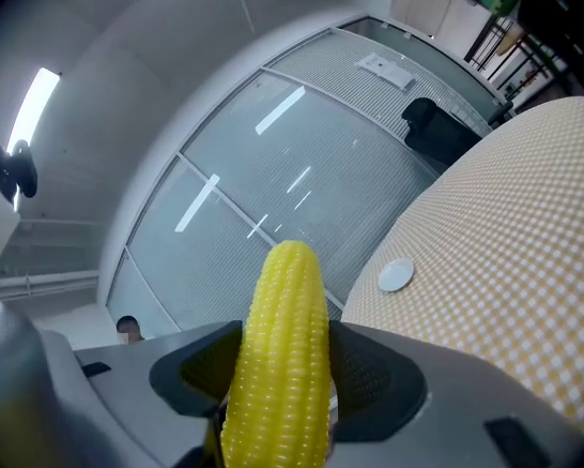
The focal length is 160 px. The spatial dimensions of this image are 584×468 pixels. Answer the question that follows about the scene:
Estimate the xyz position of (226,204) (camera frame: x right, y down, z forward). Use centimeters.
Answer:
(-44.1, -20.6, 103.6)

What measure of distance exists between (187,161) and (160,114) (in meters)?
0.911

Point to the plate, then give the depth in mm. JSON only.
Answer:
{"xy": [397, 275], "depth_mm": 436}

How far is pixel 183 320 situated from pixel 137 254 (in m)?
0.776

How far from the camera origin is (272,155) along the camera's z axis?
3.344 feet

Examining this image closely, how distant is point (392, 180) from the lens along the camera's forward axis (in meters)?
0.917

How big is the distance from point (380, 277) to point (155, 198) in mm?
1678

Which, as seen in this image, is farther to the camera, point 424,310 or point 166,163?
point 166,163

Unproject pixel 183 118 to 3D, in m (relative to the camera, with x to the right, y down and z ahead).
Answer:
(-0.990, -1.098, 1.157)

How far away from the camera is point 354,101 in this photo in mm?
967

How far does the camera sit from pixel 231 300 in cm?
98.8

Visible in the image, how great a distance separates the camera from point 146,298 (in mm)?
1084

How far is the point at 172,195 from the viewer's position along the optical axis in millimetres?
1109

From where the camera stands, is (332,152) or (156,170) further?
(156,170)

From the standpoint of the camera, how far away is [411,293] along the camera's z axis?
1.100ft

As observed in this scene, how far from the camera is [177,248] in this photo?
1.069 metres

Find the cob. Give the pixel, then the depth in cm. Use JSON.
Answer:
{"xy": [279, 377], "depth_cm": 6.0}

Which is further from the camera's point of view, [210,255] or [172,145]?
[172,145]

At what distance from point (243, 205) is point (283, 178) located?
1.026 ft
